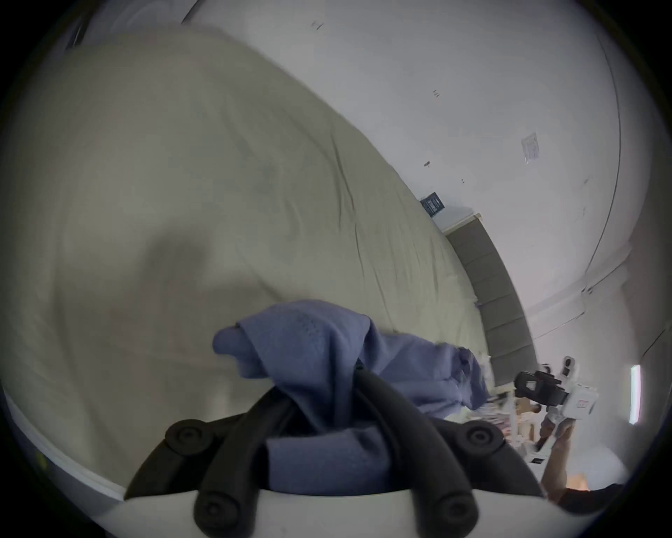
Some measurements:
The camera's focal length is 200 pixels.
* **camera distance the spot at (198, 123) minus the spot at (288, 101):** -0.28 metres
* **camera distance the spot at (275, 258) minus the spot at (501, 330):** -0.65 metres
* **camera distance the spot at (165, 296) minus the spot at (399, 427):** 0.05 metres
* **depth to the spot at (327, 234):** 0.28 metres
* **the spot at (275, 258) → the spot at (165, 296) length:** 0.11 metres
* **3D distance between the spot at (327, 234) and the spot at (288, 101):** 0.50 metres
